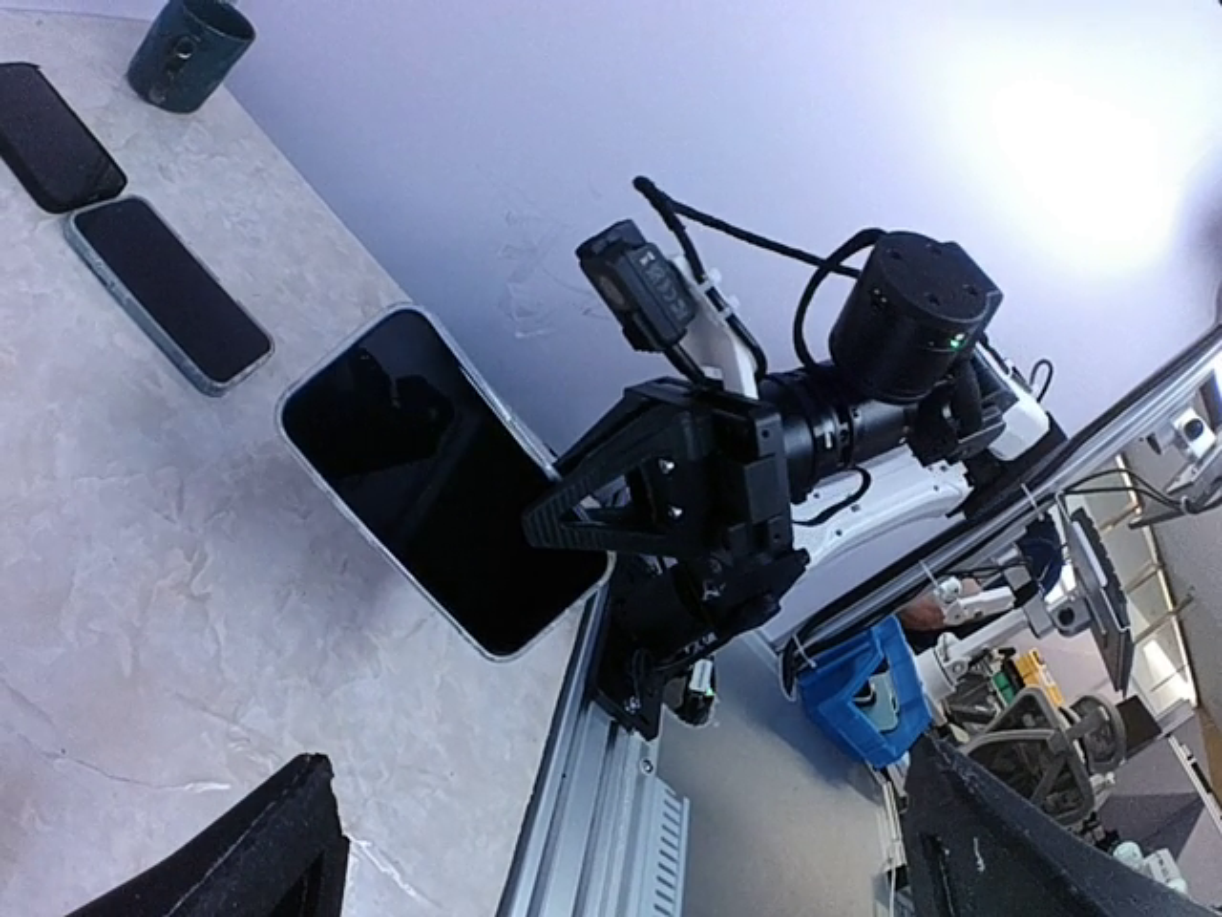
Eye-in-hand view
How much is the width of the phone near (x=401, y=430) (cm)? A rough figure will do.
Best guess: 8cm.
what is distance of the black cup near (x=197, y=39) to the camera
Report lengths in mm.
Estimated at 381mm.
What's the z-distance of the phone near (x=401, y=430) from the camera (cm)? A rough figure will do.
It's 25cm away.
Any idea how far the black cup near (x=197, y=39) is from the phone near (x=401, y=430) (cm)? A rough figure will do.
I'd say 42cm.
